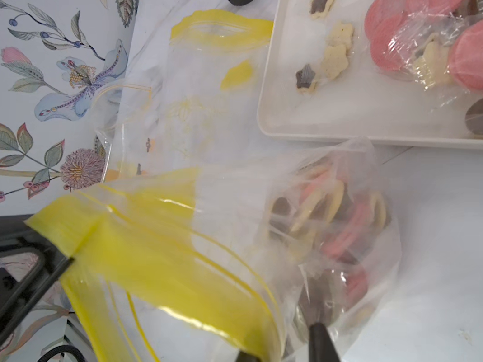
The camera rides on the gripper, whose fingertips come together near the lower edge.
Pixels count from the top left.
[INFO] jaw alignment to the white tray at (x=379, y=107): 85 mm right / 20 mm up
[INFO] range to the white tray at (x=379, y=107): 270 mm
